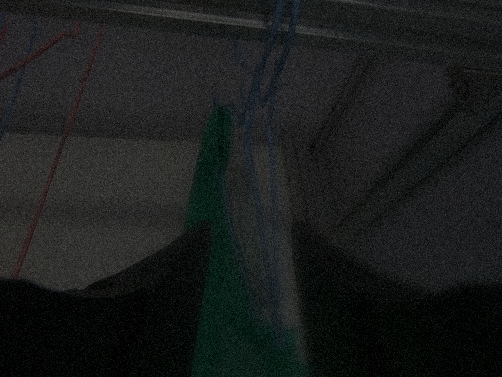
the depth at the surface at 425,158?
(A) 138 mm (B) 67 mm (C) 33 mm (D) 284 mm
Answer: D
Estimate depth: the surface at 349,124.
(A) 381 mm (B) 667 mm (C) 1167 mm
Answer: B
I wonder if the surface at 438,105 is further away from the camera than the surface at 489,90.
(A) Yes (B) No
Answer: A
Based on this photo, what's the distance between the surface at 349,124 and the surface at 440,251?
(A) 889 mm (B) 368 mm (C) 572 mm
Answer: B
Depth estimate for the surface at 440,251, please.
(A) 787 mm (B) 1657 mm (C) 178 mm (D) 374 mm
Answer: D
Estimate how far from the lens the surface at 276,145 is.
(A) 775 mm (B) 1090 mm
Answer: A
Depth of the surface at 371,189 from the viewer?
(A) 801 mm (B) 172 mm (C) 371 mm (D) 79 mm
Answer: C
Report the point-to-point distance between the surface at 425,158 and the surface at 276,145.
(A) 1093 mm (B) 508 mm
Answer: B
